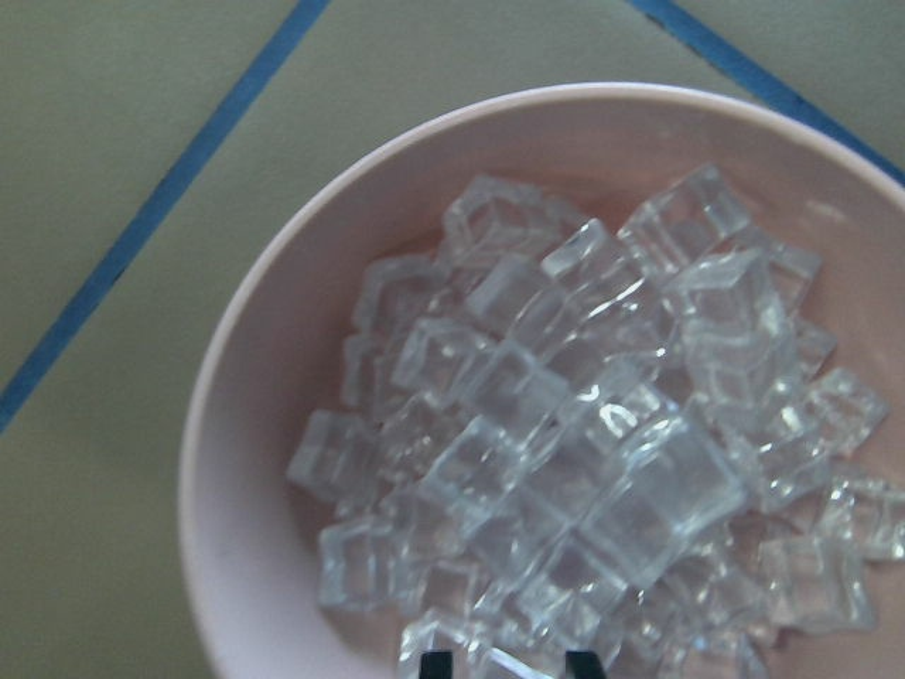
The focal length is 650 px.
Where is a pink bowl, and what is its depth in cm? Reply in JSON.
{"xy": [604, 144], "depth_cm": 17.4}
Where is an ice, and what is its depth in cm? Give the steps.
Position in the image: (846, 409)
Edges: (811, 383), (866, 438)
Span in the image = √((866 − 811)² + (438 − 383)²) = 78 px
Real span ≈ 2.2 cm
Depth = focal length × real span ÷ span in the image = 650 × 2.2 ÷ 78 = 18.3 cm
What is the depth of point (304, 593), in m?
0.20
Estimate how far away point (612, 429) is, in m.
0.19
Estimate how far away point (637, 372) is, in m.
0.19
